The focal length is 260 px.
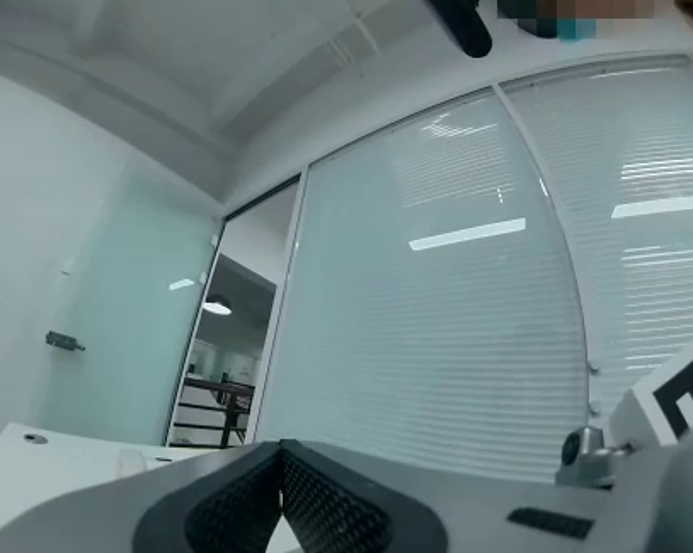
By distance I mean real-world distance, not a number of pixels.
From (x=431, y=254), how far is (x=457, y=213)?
0.574 ft

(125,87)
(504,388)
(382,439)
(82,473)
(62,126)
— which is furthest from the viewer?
(125,87)

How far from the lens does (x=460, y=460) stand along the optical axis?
593 mm

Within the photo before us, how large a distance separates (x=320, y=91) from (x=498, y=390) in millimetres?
2276

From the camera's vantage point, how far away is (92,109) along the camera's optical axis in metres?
1.141

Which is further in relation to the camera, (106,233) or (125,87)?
(125,87)

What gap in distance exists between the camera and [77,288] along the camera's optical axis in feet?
3.070

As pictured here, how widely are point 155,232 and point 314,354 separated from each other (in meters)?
1.392

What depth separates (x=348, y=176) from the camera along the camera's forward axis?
1300 millimetres

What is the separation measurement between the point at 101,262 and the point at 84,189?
506 mm

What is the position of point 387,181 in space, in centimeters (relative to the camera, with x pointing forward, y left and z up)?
(114.7, -18.8, 41.7)

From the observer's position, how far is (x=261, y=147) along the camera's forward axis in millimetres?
2071

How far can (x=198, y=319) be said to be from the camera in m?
1.595

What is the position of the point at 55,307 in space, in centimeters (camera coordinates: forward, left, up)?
(80.8, 153.4, -12.1)

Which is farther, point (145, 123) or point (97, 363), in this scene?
point (145, 123)

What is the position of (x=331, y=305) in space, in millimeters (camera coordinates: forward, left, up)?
(1025, 58, -114)

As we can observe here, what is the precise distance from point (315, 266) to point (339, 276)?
0.150 meters

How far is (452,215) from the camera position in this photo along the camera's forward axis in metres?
0.925

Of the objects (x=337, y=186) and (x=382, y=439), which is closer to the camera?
(x=382, y=439)

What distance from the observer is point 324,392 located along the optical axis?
2.848 feet

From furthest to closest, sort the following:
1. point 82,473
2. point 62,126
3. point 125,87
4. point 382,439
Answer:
point 125,87, point 62,126, point 382,439, point 82,473

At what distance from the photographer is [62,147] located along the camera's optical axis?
91.6 centimetres

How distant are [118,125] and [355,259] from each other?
2.027m
